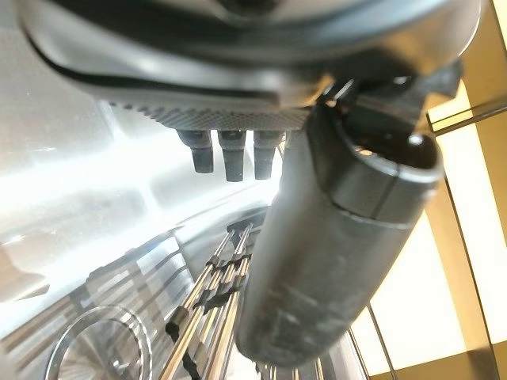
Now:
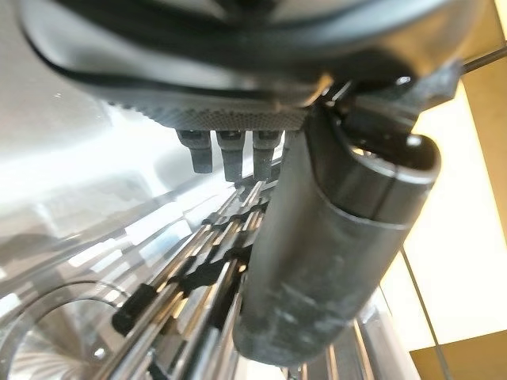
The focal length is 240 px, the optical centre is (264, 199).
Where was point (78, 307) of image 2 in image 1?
[102, 326]
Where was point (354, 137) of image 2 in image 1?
on the gripper
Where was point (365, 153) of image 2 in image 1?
on the gripper
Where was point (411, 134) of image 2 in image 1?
on the gripper
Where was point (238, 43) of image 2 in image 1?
on the gripper
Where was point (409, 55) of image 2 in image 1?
on the gripper
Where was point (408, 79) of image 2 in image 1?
on the gripper
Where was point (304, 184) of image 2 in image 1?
on the gripper
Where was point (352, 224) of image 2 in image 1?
on the gripper
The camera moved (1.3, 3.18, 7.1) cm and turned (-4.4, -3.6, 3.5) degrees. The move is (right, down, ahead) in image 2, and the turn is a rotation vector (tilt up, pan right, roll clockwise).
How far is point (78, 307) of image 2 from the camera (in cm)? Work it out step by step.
Same point in image 1: (102, 326)
Lens distortion: small
Without the rotation = (102, 326) rotated by (4.4, 3.6, -3.5) degrees = (135, 308)
Parallax in x = 135 - 78 = 57 px
Pixels from centre = 135 - 264 = -129 px
Depth = (focal length × move right - pixels from centre × move ahead) / parallax = (240 × 1.3 - (-129) × 7.1) / 57 = (312 - (-915.9)) / 57 = 1227.9 / 57 = 21.5 cm
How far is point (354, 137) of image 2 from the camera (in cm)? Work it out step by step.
Same point in image 1: it moves with the camera, so can't triangulate
Estimated depth ≈ 6.2 cm
